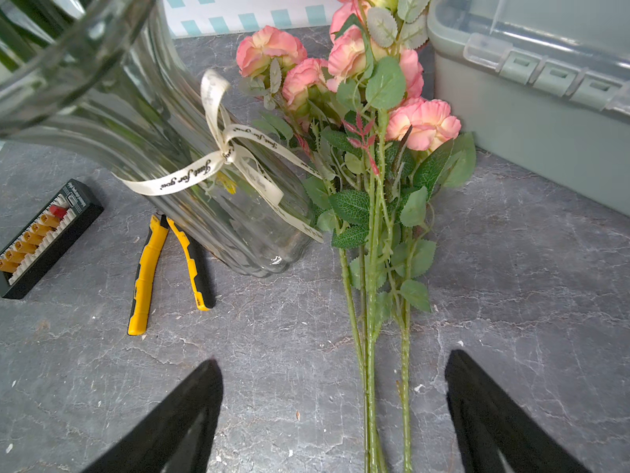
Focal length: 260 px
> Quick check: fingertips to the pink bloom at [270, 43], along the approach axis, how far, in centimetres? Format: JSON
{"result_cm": 26.4}
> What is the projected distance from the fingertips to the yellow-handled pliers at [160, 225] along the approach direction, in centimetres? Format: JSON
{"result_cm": 21.3}
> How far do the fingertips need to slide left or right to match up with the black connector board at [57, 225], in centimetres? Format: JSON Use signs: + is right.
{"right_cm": -35.8}
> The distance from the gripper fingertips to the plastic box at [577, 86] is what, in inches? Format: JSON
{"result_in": 7.5}
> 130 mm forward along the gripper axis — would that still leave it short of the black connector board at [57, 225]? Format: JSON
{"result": true}
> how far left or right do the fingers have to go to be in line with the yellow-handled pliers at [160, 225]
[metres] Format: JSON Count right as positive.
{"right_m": -0.199}
